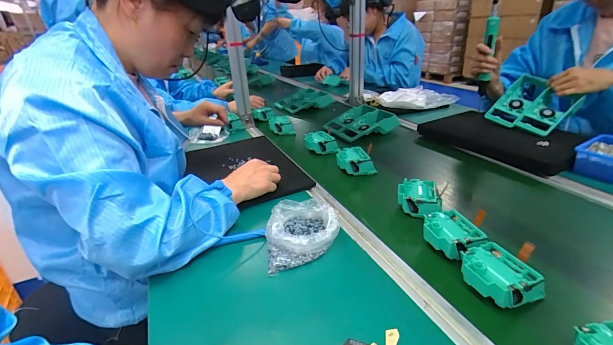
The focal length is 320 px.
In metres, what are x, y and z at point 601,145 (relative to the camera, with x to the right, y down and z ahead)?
(0.637, -0.057, 0.691)

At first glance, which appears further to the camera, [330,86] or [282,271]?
[330,86]

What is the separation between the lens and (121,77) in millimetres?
501

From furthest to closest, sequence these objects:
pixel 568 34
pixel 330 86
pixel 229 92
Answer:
pixel 330 86 > pixel 229 92 > pixel 568 34

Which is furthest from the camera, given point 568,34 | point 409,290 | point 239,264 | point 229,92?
point 229,92

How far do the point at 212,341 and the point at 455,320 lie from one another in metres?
0.279

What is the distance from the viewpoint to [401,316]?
0.374 metres

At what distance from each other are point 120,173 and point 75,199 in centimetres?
5.9

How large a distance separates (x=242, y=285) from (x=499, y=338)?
1.039 feet

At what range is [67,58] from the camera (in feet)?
1.411

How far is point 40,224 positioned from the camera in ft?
1.630

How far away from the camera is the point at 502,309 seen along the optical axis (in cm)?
38.6

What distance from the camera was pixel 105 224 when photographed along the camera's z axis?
40.2cm

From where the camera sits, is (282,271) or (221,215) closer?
(282,271)

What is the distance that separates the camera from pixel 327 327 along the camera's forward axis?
36.5cm

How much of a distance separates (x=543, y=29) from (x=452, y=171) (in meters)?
0.710

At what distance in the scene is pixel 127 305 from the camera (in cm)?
54.1

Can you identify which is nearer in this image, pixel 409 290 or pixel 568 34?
pixel 409 290

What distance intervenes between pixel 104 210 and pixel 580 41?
1.297 meters

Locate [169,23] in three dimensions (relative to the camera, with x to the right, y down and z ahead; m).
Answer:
(-0.221, -0.240, 0.514)

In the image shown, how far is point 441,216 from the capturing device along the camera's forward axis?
498mm

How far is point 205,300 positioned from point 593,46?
1.222 meters

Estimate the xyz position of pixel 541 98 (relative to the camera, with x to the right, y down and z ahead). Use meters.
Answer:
(0.649, -0.205, 0.881)
